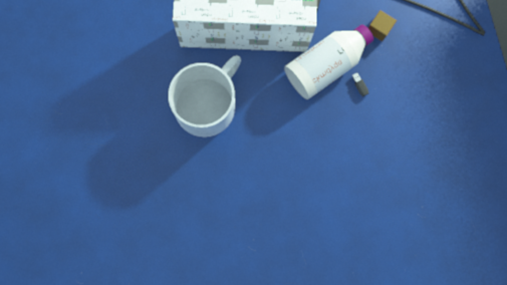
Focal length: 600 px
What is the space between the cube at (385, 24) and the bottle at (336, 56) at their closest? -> About 1.1 cm.
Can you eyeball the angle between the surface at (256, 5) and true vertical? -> About 90°.
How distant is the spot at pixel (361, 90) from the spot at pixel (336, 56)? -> About 7.3 cm.
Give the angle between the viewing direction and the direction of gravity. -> About 9°.
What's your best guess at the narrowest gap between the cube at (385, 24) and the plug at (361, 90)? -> About 6.6 cm.
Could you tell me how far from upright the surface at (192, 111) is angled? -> About 90°.
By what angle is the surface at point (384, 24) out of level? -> About 0°.
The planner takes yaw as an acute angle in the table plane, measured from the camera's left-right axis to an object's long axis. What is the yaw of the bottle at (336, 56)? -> About 36°.
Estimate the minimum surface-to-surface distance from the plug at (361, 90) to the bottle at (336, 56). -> About 1.2 cm.
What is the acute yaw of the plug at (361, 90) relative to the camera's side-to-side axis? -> About 63°.
